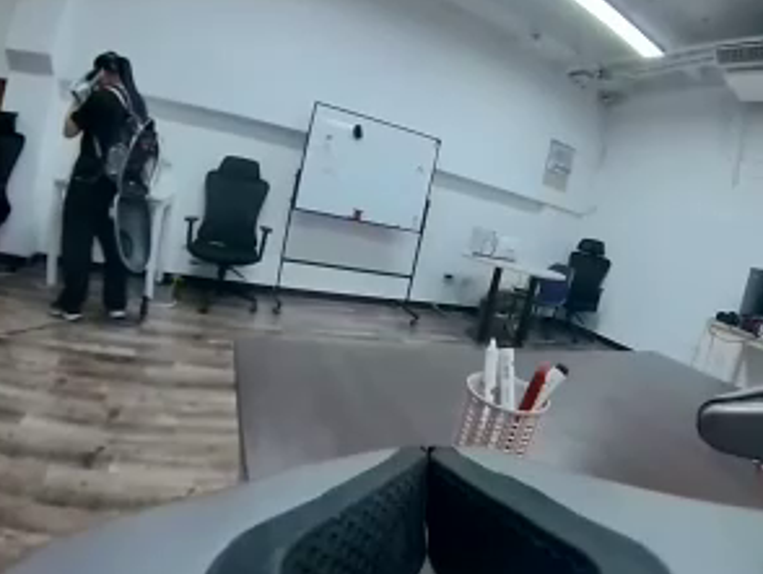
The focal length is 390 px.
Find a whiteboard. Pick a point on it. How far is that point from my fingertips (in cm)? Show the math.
Where the fingertips would meet: pixel (450, 436), depth ≈ 11.0 cm
Whiteboard: pixel (364, 172), depth ≈ 337.1 cm
Ahead = object depth - fingertip depth = 337.1 - 11.0 = 326.1 cm
Right of the fingertips ≈ -52.7 cm
Down from the fingertips ≈ -78.0 cm
Total distance = √(ahead² + right² + down²) = √(326.1² + (-52.7)² + (-78.0)²) = 339.4 cm
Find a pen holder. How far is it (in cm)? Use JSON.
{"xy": [486, 424], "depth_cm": 34.7}
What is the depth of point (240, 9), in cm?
274.4
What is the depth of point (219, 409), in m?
1.559
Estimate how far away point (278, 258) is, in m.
3.338
